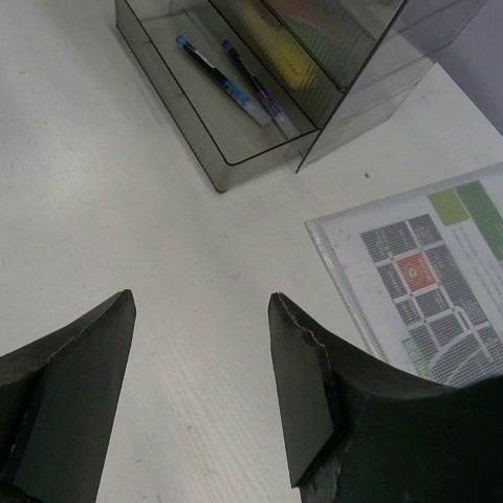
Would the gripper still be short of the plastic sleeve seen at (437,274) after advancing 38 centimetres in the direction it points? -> no
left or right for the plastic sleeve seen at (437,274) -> It's right for the plastic sleeve seen at (437,274).
